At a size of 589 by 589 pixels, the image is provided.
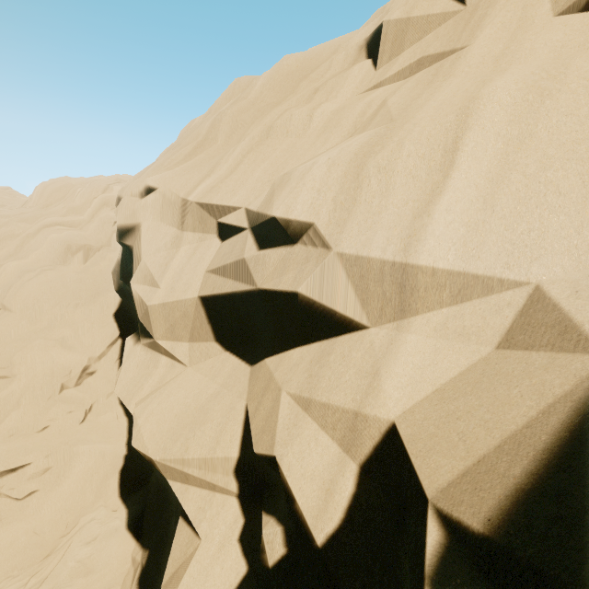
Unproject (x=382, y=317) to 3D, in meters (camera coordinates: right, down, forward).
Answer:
(0.73, 0.20, 2.46)

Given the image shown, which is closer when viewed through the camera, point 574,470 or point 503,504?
point 574,470

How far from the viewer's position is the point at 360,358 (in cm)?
241

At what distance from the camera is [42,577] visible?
9.36 metres

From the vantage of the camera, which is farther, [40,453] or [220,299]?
[40,453]

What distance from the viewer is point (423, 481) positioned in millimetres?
1439

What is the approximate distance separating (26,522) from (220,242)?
14094 mm

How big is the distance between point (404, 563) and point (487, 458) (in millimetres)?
863

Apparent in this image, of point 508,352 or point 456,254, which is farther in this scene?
point 456,254

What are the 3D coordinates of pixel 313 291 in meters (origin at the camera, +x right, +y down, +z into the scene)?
(0.17, -0.03, 2.64)

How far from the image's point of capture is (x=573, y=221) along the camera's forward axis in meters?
1.90

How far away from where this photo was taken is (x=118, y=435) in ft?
42.1

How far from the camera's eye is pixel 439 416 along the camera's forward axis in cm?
170

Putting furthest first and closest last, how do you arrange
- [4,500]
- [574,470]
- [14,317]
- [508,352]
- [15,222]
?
[15,222], [14,317], [4,500], [508,352], [574,470]

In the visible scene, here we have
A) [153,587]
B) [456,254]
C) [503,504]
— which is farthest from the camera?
[153,587]

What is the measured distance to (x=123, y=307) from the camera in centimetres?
1387

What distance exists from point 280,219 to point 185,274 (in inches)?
92.0

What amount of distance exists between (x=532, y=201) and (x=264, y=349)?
113 inches

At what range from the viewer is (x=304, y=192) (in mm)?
2973

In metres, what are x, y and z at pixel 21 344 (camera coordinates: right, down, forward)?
(-10.81, 1.99, 11.67)

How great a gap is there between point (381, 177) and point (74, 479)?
608 inches

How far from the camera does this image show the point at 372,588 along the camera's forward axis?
5.48 feet

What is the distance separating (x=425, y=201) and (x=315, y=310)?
4.29ft
